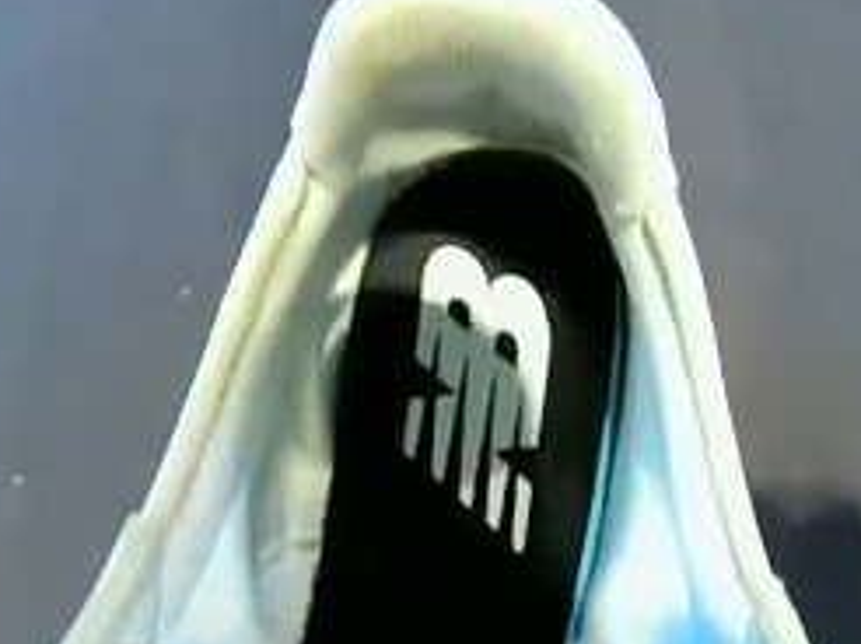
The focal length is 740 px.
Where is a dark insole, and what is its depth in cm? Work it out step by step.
Pixel: (491, 306)
Endpoints: (325, 547), (583, 565)
Apparent size = √((583 - 325)² + (565 - 547)²) = 259 px
Actual size ≈ 5.4 cm
Distance from the camera = focal length × actual size / apparent size = 740 × 5.4 / 259 = 15.4 cm
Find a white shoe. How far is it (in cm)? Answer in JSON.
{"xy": [435, 561], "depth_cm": 15.1}
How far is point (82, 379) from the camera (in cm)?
19.6
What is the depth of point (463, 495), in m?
0.152
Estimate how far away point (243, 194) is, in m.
0.201
